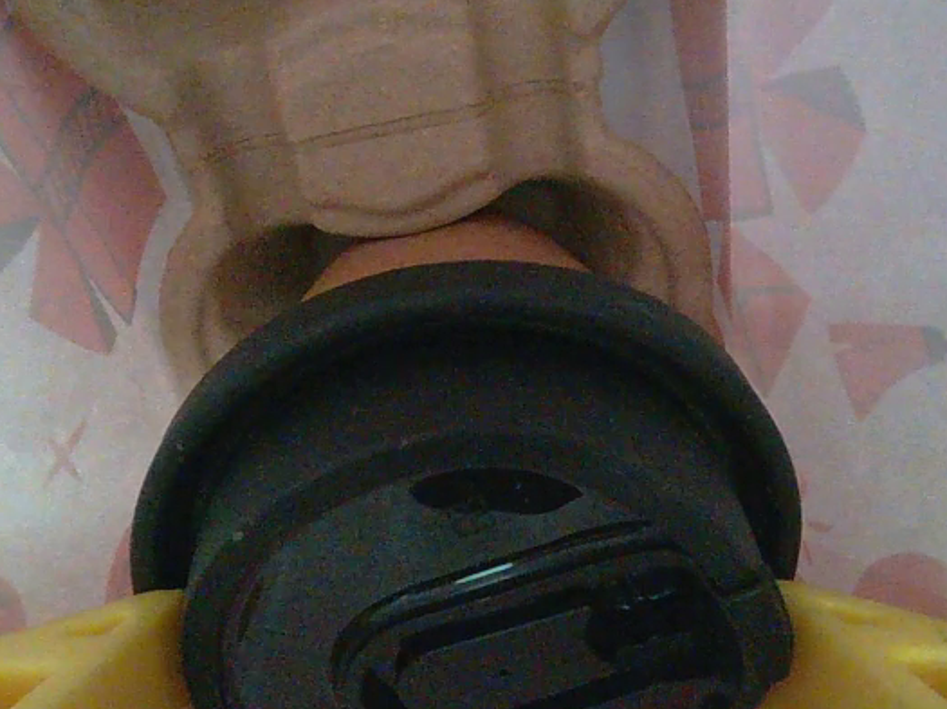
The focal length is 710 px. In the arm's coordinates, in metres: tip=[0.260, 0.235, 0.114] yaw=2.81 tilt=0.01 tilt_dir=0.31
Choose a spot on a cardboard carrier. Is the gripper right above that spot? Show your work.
Cardboard carrier: pixel (394, 121)
Going straight down, the gripper lands at: (475, 621)
Offset right in the picture ≈ -0.011 m
Offset up in the picture ≈ 0.059 m
Picture right, in the arm's axes = (cos(yaw), sin(yaw)) = (cos(2.81), sin(2.81)) = (-0.946, 0.326)
Picture up, in the arm's axes = (-sin(yaw), cos(yaw)) = (-0.326, -0.946)
Move = offset right · picture right + offset up · picture up = -0.011 · (-0.946, 0.326) + 0.059 · (-0.326, -0.946) = (-0.009, -0.059) m
Target = tip + move = (0.260, 0.235) + (-0.009, -0.059) = (0.251, 0.176) m
Distance to move = √((-0.009)² + (-0.059)²) = 0.060 m
Lined up (within 0.02 m)? 0.060 ≥ 0.02, so no
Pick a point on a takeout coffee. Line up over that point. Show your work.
Takeout coffee: pixel (466, 533)
Going straight down, the gripper lands at: (475, 621)
Offset right in the picture ≈ -0.001 m
Offset up in the picture ≈ 0.023 m
Picture right, in the arm's axes = (cos(yaw), sin(yaw)) = (cos(2.81), sin(2.81)) = (-0.946, 0.326)
Picture up, in the arm's axes = (-sin(yaw), cos(yaw)) = (-0.326, -0.946)
Move = offset right · picture right + offset up · picture up = -0.001 · (-0.946, 0.326) + 0.023 · (-0.326, -0.946) = (-0.007, -0.022) m
Target = tip + move = (0.260, 0.235) + (-0.007, -0.022) = (0.253, 0.213) m
Distance to move = √((-0.007)² + (-0.022)²) = 0.023 m
Lined up before moving (within 0.02 m)? 0.023 ≥ 0.02, so no
